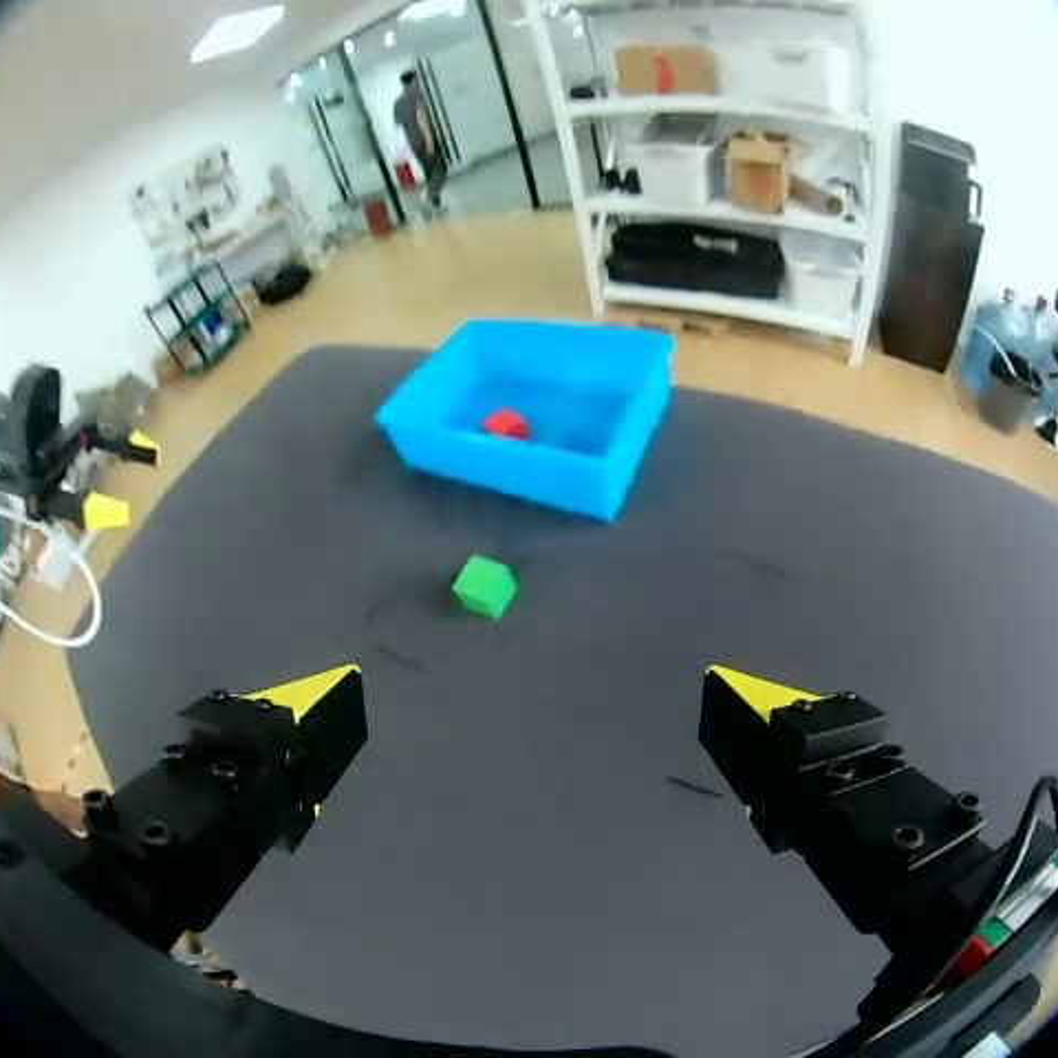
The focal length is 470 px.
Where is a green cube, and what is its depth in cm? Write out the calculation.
Pixel: (481, 585)
Edge pixels: (457, 572), (512, 600)
Span in pixels = √((512 - 457)² + (600 - 572)²) = 62 px
True span ≈ 4.4 cm
Depth = focal length · true span / span in pixels = 470 · 4.4 / 62 = 33.4 cm
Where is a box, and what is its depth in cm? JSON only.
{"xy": [510, 468], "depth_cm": 36.8}
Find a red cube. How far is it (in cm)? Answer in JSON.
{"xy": [510, 422], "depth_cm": 40.9}
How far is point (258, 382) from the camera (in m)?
2.290
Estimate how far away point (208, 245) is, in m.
2.863
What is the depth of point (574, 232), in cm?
262.0
